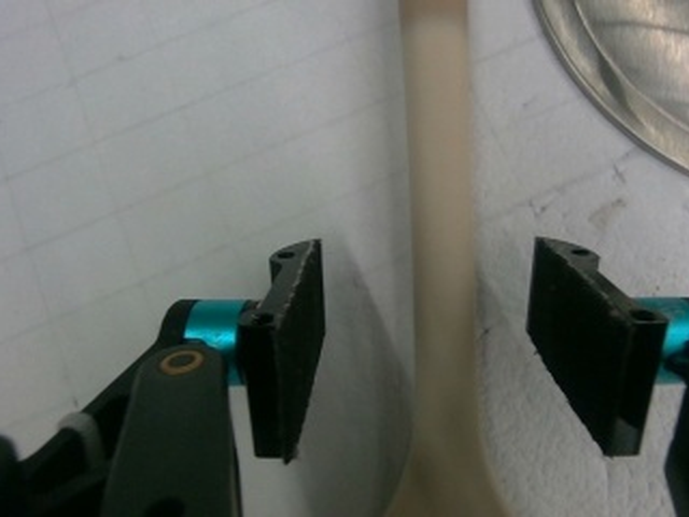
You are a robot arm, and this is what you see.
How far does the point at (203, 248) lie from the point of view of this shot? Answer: 11.8 centimeters
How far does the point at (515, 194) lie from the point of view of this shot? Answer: 11.3 centimeters
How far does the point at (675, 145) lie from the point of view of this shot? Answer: 10.8 centimeters
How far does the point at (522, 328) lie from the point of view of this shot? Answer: 10.7 centimeters
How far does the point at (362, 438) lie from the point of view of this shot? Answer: 10.7 centimeters
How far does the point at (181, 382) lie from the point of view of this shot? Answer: 6.2 centimeters
